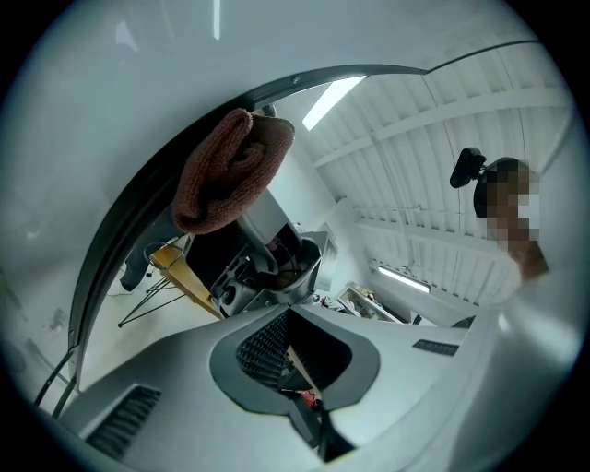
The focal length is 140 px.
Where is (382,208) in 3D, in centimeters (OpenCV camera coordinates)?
(158.4, -44.6, 216.8)

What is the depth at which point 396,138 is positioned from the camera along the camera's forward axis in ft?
3.853

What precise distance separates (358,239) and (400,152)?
2.161 metres

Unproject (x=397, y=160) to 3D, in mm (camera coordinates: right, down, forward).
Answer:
(1316, -911, 1361)

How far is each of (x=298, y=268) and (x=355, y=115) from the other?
2098 millimetres

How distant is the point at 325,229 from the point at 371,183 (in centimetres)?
115.5

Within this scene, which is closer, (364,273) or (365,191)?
(365,191)

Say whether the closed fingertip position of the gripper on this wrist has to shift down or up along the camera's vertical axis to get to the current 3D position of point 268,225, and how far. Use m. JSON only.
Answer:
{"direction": "up", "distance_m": 0.061}

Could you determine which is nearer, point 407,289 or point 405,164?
point 405,164

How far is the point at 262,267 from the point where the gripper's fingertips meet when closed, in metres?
0.049

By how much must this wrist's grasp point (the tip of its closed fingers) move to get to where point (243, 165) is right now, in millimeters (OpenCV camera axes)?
(-40, -100, -24)

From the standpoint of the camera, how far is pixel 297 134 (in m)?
2.428

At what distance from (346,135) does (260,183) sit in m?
2.275

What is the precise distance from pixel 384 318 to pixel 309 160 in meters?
3.773

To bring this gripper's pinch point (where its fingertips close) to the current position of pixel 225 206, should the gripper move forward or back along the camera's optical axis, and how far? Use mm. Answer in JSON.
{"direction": "back", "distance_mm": 24}

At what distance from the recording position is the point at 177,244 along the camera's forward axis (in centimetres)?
65.7

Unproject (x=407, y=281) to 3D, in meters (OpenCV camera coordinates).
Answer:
(2.201, 0.907, 2.135)

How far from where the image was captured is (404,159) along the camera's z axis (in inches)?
50.07

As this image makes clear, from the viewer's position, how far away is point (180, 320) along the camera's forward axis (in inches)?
43.68

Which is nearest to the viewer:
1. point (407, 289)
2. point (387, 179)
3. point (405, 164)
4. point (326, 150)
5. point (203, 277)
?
point (203, 277)

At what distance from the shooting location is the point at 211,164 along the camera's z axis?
83mm

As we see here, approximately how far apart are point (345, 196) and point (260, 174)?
3.044 meters

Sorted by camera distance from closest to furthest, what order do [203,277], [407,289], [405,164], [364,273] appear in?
[203,277], [405,164], [407,289], [364,273]

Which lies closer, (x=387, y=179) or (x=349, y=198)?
(x=387, y=179)

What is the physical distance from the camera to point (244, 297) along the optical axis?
12.1cm

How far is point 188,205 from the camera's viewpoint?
8.3 cm

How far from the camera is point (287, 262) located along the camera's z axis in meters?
0.135
